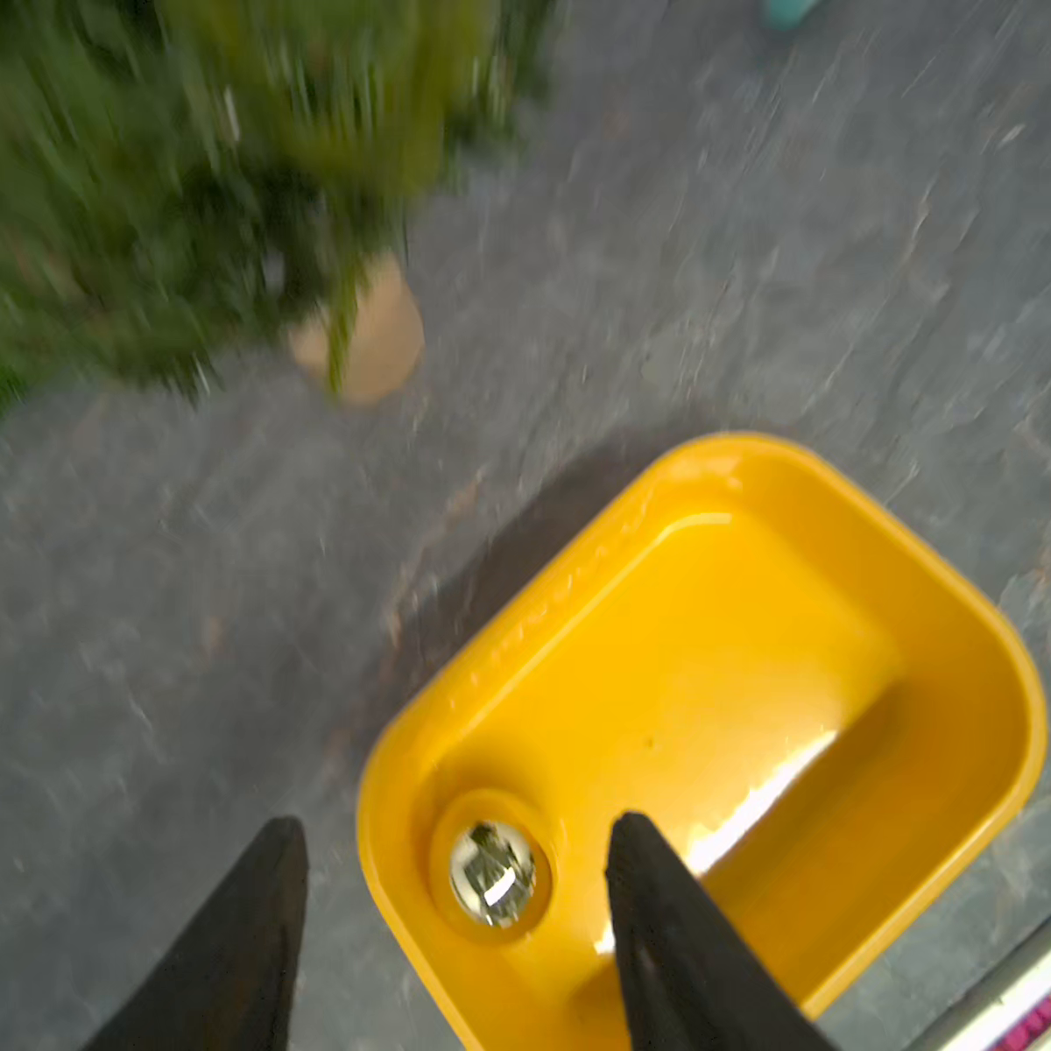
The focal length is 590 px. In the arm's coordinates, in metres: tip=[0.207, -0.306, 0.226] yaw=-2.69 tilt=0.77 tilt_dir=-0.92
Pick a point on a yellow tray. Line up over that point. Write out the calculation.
Yellow tray: pixel (1014, 730)
Where the gripper would land: (523, 749)
Error right in the picture: about 0.176 m
Error up in the picture: about 0.012 m
Picture right, in the arm's axes = (cos(yaw), sin(yaw)) = (cos(-2.69), sin(-2.69)) = (-0.900, -0.436)
Picture up, in the arm's axes = (-sin(yaw), cos(yaw)) = (0.436, -0.900)
Move = error right * picture right + error up * picture up = 0.176 * (-0.900, -0.436) + 0.012 * (0.436, -0.900) = (-0.153, -0.088) m
New position = tip + move = (0.207, -0.306) + (-0.153, -0.088) = (0.054, -0.394) m
Distance to move = sqrt((-0.153)^2 + (-0.088)^2) = 0.177 m
Already lined up (within 0.02 m)? 0.177 >= 0.02, so no
